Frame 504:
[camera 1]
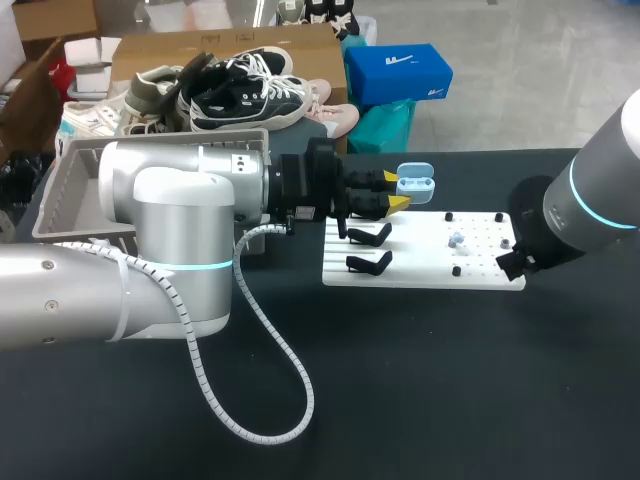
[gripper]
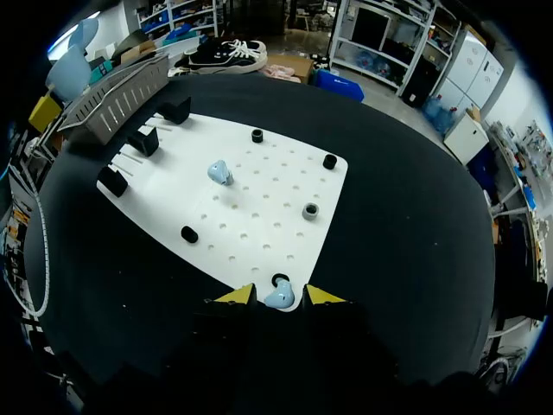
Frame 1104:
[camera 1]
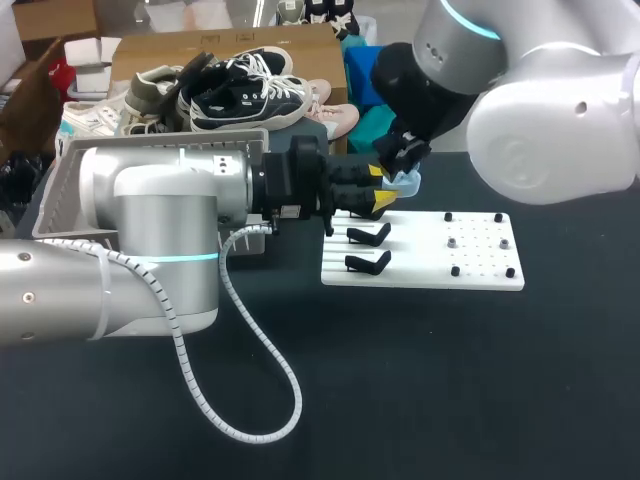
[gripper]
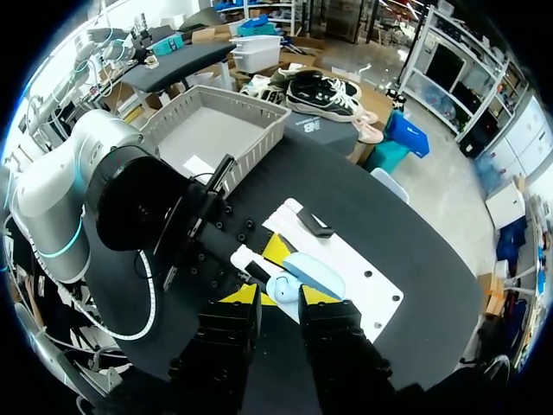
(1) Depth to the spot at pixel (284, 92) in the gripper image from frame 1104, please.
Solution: Estimated at 667 mm.
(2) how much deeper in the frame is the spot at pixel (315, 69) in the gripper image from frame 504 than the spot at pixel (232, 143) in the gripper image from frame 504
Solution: Around 836 mm, I think.
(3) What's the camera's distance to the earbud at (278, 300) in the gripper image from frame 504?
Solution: Around 94 mm.
